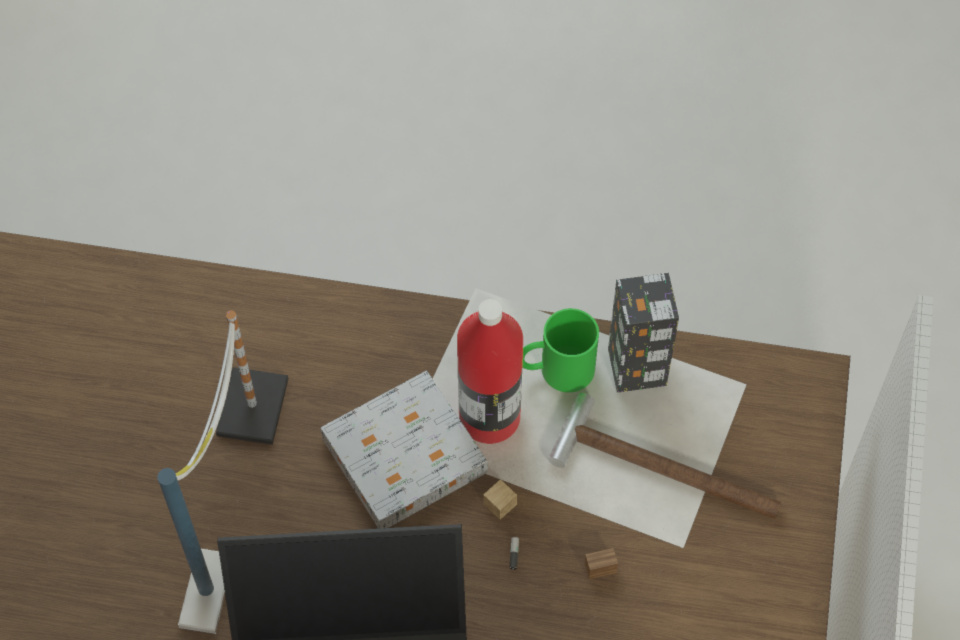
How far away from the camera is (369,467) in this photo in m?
2.659

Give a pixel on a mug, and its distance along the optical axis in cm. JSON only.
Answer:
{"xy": [567, 350], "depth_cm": 278.7}

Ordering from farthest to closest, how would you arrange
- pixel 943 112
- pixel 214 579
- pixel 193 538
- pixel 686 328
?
pixel 943 112
pixel 686 328
pixel 214 579
pixel 193 538

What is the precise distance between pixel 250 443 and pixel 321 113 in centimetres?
116.4

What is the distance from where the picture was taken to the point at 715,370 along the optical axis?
2776 mm

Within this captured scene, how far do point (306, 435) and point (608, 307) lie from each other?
3.116 feet

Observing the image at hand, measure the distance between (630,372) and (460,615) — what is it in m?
0.426

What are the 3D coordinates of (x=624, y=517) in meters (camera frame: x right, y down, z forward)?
(0.200, 0.273, 2.665)

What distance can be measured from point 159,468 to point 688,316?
1.181 m

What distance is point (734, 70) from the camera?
148.87 inches

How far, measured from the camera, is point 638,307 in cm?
259.2

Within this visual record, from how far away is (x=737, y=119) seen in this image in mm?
3725

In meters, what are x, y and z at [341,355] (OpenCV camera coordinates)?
(-0.201, 0.051, 2.789)

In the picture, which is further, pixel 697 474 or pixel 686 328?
pixel 686 328

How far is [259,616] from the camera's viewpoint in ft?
8.311

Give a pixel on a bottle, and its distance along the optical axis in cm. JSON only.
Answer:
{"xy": [490, 373], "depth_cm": 253.0}

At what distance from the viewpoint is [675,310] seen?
2590 mm

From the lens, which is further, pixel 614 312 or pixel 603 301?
pixel 603 301

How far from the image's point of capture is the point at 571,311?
8.865ft
